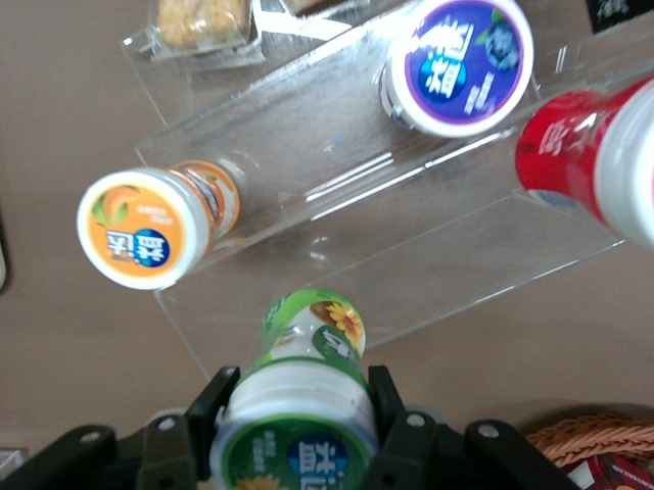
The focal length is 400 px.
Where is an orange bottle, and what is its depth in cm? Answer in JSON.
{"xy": [143, 227], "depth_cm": 17.2}
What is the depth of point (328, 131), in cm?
32.0
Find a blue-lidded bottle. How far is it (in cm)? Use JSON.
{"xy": [460, 63], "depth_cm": 14.9}
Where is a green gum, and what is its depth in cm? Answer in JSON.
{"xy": [296, 409], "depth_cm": 10.9}
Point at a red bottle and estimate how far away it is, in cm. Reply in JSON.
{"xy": [582, 153], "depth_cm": 12.4}
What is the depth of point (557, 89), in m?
0.301
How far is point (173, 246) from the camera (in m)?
0.174
